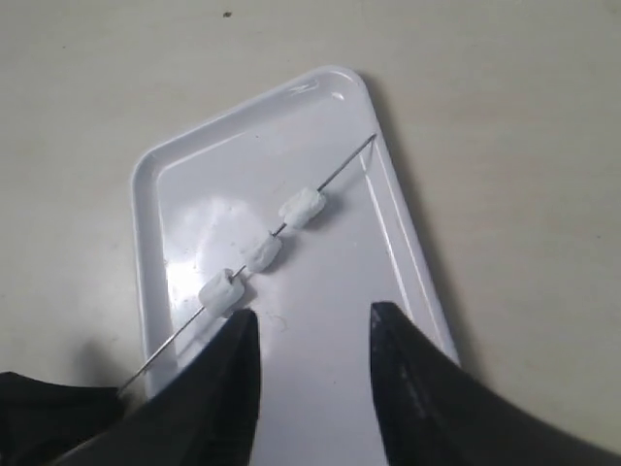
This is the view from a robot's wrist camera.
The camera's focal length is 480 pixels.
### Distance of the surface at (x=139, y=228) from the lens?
35.3 centimetres

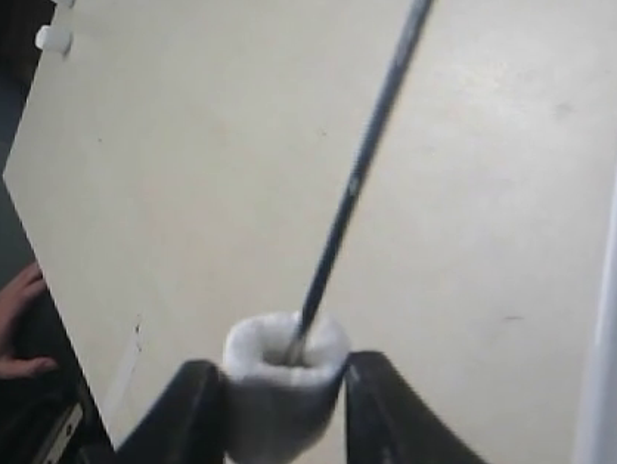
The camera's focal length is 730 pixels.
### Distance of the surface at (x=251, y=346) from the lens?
11.6 centimetres

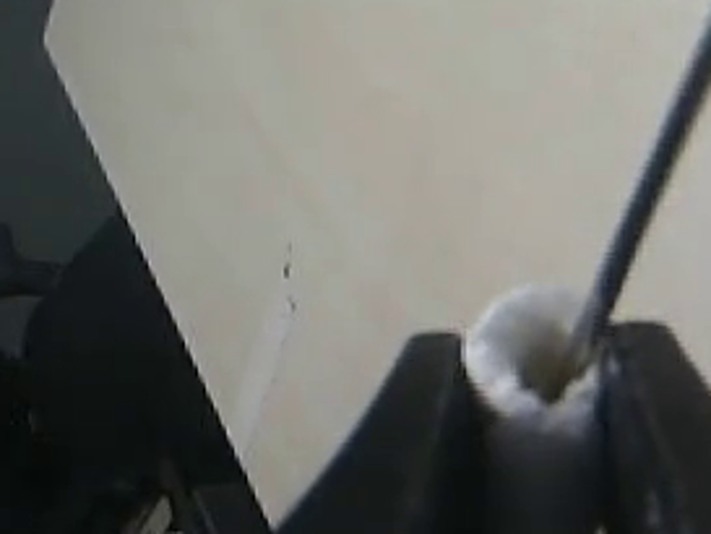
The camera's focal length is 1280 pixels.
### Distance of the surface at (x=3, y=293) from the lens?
106.8 centimetres

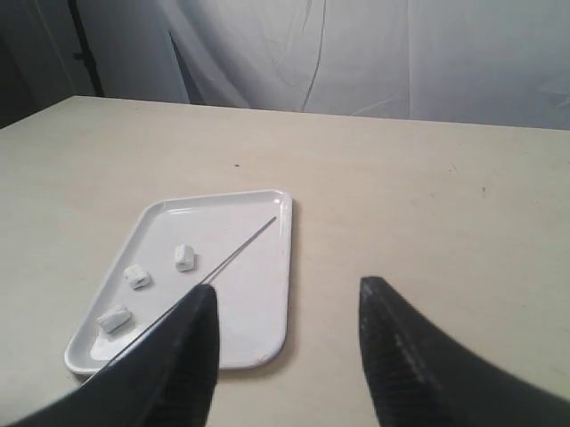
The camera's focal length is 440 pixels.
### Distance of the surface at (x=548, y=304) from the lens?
37.0 centimetres

